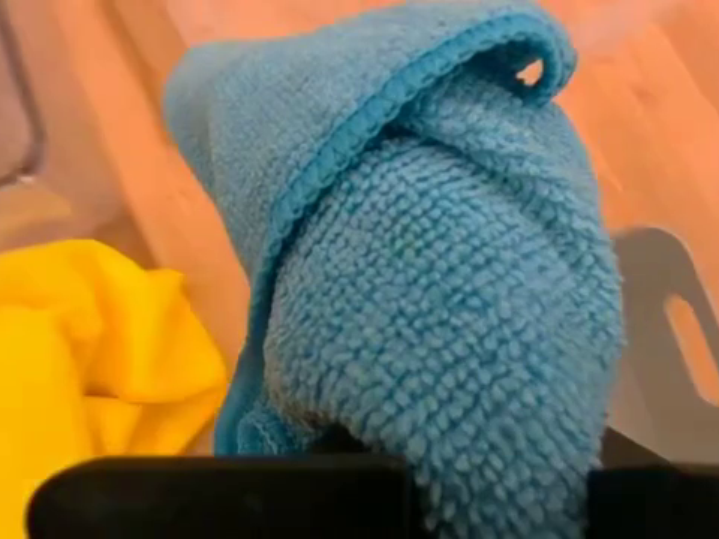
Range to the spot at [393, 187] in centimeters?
7.3
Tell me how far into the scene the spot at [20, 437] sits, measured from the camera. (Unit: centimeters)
23.5
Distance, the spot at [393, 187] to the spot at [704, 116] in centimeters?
35.1
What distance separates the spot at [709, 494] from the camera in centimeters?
3.3
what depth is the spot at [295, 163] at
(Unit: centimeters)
7.9
